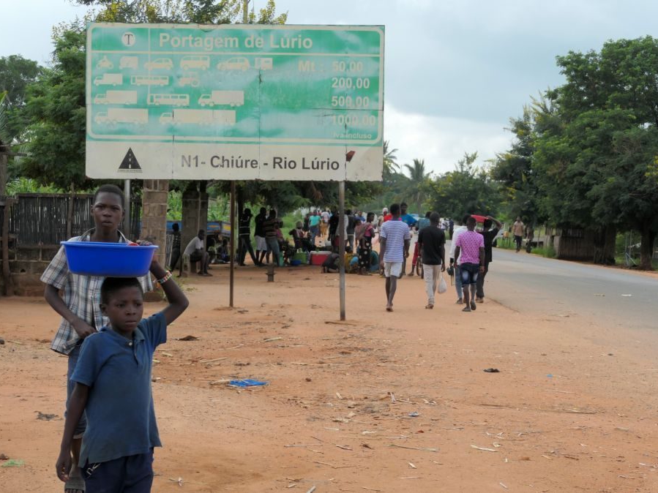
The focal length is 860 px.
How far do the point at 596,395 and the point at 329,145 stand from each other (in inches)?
267

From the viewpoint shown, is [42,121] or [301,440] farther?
[42,121]

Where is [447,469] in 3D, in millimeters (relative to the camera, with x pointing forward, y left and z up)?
(5454, -753, -1421)

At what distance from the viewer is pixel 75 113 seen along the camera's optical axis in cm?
2168

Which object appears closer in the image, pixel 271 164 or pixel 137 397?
pixel 137 397

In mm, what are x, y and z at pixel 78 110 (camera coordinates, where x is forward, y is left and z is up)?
(21759, 6376, 3477)

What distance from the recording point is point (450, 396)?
7.78m

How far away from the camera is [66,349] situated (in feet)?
14.2

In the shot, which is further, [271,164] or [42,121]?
[42,121]

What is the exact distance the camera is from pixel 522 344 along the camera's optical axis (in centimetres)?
1104

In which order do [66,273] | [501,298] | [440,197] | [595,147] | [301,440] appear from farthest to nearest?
[440,197]
[595,147]
[501,298]
[301,440]
[66,273]

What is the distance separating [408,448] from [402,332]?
6.01 metres

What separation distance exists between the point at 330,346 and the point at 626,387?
12.3 feet

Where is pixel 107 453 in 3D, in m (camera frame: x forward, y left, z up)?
(3.46, 0.90, -0.84)

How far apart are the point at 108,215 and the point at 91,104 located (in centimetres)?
989

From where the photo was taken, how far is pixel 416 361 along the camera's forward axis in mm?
9543

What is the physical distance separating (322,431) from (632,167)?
33.2 meters

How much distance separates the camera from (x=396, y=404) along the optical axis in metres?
7.39

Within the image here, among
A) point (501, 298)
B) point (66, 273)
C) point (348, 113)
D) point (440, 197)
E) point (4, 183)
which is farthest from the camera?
point (440, 197)

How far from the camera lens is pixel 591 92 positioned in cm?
4092

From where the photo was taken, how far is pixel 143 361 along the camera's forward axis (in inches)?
142

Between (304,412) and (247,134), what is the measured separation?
7.26m

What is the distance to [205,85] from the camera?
13.6 meters
